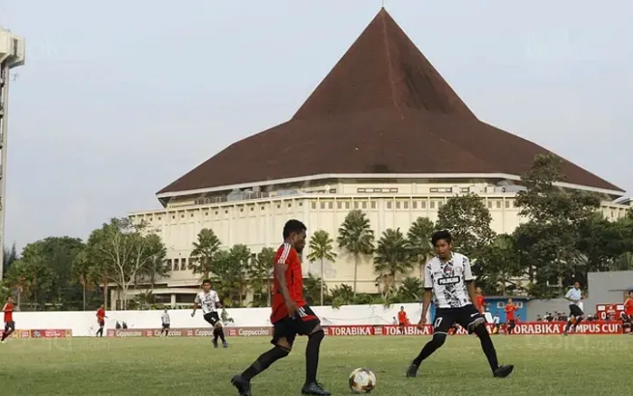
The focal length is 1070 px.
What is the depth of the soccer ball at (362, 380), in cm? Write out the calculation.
Edges: (348, 380), (376, 380)
Real span ≈ 28.2 cm
Span in the image = 376 - 348 = 28 px
Depth = focal length * real span / span in the image = 1070 * 28.2 / 28 = 1077.6 cm
